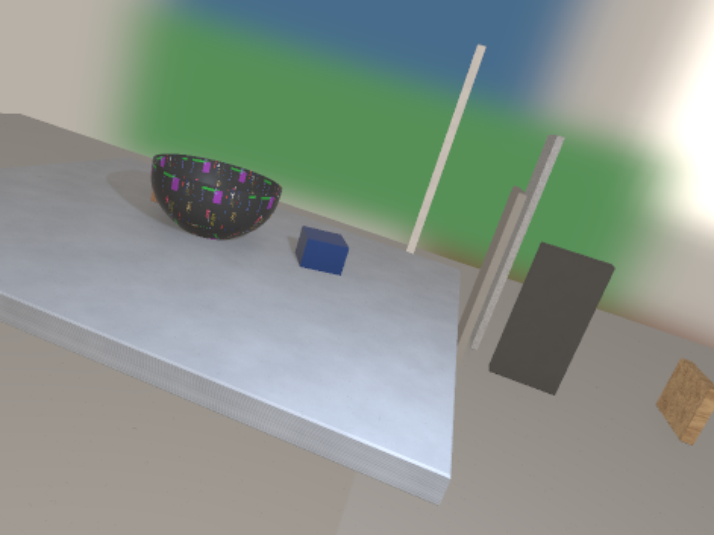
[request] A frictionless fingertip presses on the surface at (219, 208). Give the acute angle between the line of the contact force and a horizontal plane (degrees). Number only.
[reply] 13
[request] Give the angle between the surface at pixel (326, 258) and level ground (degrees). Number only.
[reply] 90
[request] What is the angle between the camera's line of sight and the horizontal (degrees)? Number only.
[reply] 17
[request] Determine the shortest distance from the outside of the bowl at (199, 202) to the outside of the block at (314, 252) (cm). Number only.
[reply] 4.8
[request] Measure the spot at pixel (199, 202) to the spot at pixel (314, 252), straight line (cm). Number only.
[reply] 17.6
